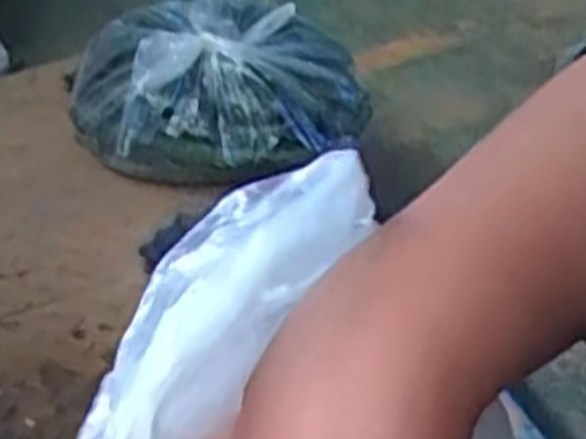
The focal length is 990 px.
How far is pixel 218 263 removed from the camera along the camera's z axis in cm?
22.8

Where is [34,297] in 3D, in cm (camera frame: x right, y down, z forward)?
(-26.5, 8.1, 102.8)

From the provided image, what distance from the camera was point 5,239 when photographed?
109.7 centimetres

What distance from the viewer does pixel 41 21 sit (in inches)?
70.12

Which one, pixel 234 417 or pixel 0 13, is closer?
pixel 234 417

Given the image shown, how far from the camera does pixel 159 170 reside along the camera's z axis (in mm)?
1103

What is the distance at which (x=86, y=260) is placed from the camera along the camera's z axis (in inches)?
42.72

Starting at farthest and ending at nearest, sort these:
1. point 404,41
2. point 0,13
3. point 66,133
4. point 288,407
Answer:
point 0,13
point 404,41
point 66,133
point 288,407

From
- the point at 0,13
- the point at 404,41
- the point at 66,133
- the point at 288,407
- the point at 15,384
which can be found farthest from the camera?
the point at 0,13

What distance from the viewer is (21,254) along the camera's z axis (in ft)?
3.556

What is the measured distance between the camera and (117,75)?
1.171m

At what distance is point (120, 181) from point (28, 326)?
0.225 meters

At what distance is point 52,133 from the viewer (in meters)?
1.191

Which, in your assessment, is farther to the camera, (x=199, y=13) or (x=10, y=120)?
(x=10, y=120)

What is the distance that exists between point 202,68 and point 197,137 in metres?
0.073

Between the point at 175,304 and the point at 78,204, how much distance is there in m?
0.938

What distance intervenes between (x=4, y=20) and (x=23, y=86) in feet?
1.820

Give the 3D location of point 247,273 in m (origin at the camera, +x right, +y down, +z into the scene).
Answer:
(-0.010, 0.012, 0.220)

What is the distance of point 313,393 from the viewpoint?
0.218m

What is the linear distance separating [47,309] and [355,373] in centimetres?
84.3

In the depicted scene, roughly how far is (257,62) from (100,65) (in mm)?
247

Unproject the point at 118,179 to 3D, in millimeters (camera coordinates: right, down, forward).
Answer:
(-201, -46, 1150)

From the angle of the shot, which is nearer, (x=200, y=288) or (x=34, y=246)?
(x=200, y=288)
